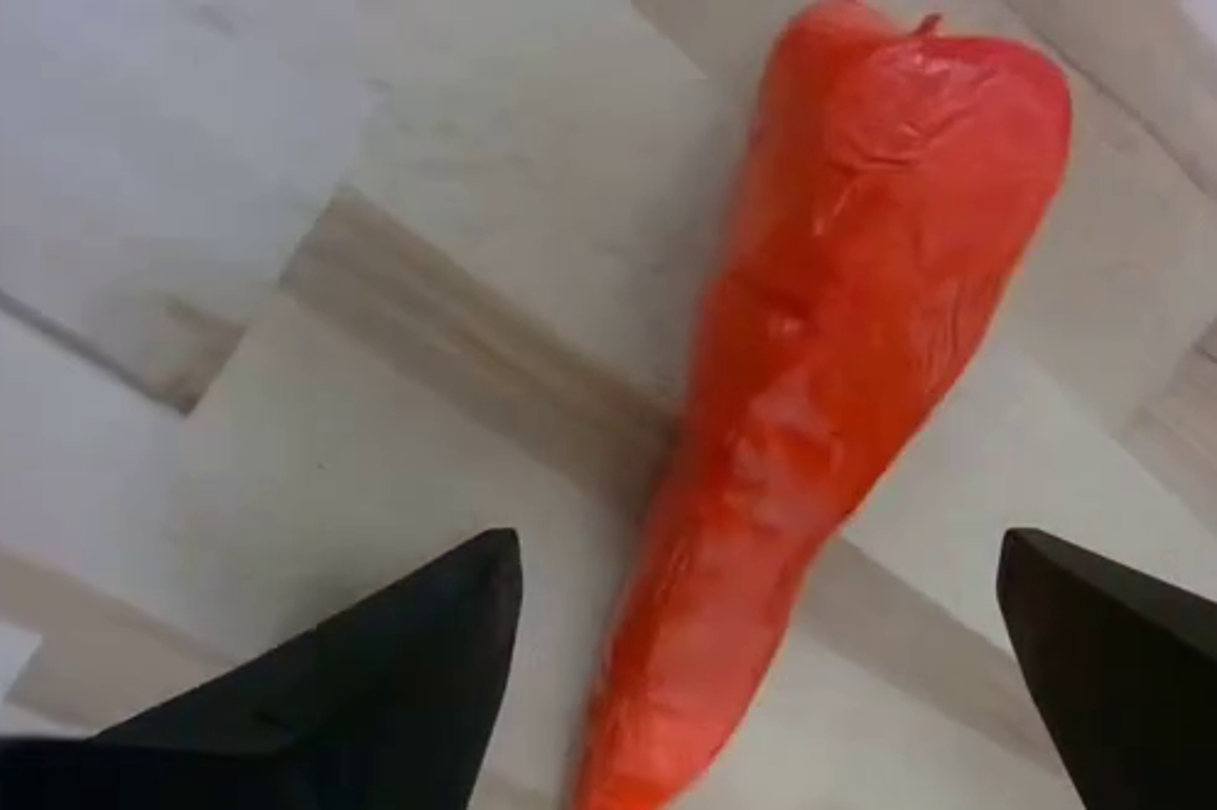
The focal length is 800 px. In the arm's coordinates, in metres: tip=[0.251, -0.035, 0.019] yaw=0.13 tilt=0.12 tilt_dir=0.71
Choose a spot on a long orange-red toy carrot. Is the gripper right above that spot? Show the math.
Long orange-red toy carrot: at (901, 168)
Going straight down, the gripper lands at: (781, 565)
Gap right in the picture ≈ 0.012 m
Gap up in the picture ≈ 0.053 m
Picture right, in the arm's axes = (cos(yaw), sin(yaw)) = (cos(0.13), sin(0.13)) = (0.992, 0.130)
Picture up, in the arm's axes = (-sin(yaw), cos(yaw)) = (-0.130, 0.992)
Move = gap right × picture right + gap up × picture up = 0.012 × (0.992, 0.130) + 0.053 × (-0.130, 0.992) = (0.005, 0.054) m
Target = tip + move = (0.251, -0.035) + (0.005, 0.054) = (0.256, 0.019) m
Length of the move = √(0.005² + 0.054²) = 0.054 m
Lined up (within 0.02 m)? 0.054 ≥ 0.02, so no
